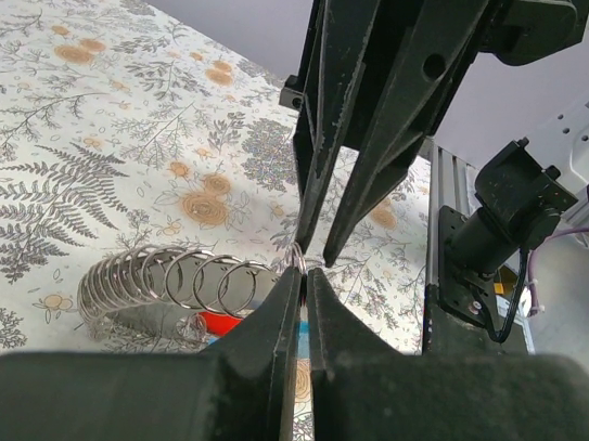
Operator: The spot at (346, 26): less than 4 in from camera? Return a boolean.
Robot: False
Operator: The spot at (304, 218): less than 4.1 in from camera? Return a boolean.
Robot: False
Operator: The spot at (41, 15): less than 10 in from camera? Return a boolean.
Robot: False
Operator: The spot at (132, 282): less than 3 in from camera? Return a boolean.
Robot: False
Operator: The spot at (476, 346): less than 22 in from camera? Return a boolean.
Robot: True
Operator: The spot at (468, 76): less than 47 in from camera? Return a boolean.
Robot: True
